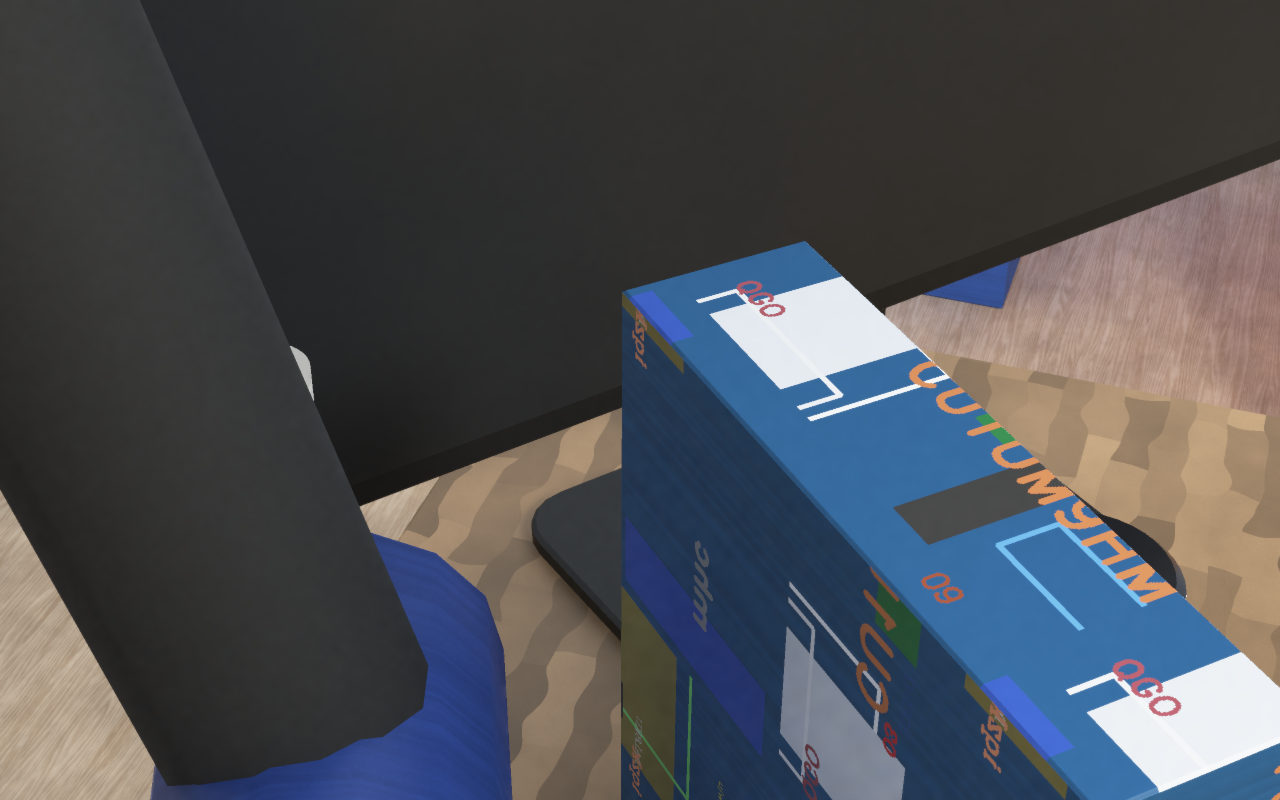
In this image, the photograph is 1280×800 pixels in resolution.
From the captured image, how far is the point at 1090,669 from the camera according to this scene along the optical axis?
43.8 cm

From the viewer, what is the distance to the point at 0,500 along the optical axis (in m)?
2.07

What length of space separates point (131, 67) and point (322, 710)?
0.533 ft

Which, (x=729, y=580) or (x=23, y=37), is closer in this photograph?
(x=23, y=37)

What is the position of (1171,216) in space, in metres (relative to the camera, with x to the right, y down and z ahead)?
(0.613, -0.212, 2.500)

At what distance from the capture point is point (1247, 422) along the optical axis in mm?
1024

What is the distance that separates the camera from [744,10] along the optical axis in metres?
0.76

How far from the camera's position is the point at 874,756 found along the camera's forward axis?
1.600 feet

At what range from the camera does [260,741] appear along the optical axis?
504 mm

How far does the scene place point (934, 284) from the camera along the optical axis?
0.89 m

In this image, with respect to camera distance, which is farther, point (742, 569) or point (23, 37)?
point (742, 569)

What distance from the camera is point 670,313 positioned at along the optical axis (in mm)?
540

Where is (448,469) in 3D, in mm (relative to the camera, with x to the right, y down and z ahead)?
(-70, 25, 794)

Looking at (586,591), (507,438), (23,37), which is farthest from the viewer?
(586,591)

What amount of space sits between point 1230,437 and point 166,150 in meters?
0.69

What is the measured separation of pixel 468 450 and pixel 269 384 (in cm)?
32.5

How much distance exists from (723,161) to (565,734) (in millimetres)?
236

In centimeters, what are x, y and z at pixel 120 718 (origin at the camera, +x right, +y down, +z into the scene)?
(-44.0, 27.0, 183.5)

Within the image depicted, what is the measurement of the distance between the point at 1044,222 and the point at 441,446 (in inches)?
11.34

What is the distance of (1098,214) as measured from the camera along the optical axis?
930 mm

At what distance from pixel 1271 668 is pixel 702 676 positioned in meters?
0.40

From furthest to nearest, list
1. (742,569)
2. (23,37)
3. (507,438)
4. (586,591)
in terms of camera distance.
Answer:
1. (586,591)
2. (507,438)
3. (742,569)
4. (23,37)
